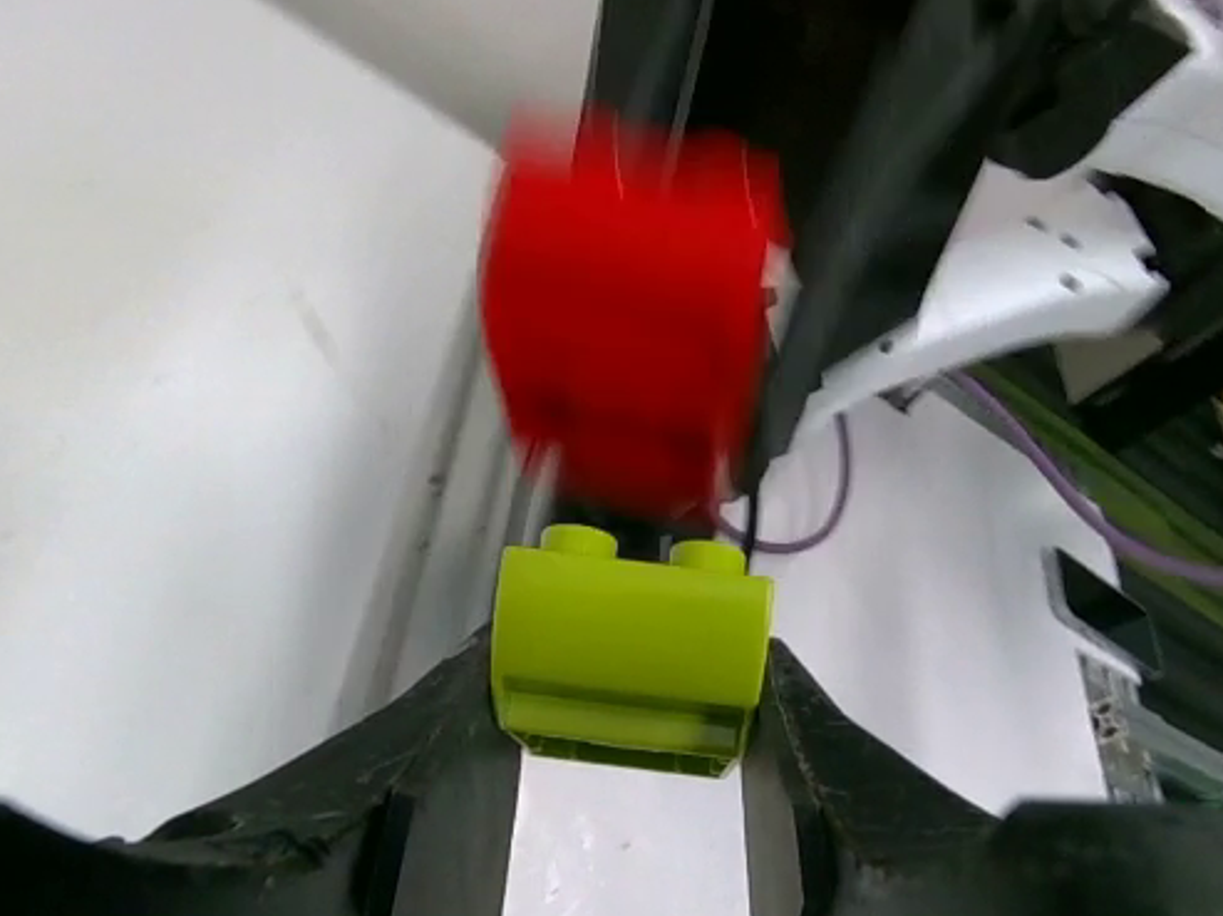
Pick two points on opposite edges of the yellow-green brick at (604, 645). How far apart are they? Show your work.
Actual span ≈ 3.3 cm
Edge pixels: (493, 632), (766, 665)
Apparent span = √((766 − 493)² + (665 − 632)²) = 275 px
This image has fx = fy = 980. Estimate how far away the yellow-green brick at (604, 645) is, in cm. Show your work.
Depth = focal length × actual span ÷ apparent span = 980 × 3.3 ÷ 275 = 11.8 cm
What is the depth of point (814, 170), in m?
0.197
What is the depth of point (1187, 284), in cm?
46.9
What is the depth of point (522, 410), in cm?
12.7
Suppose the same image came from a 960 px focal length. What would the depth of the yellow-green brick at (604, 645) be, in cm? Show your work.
Depth = focal length × actual span ÷ apparent span = 960 × 3.3 ÷ 275 = 11.5 cm
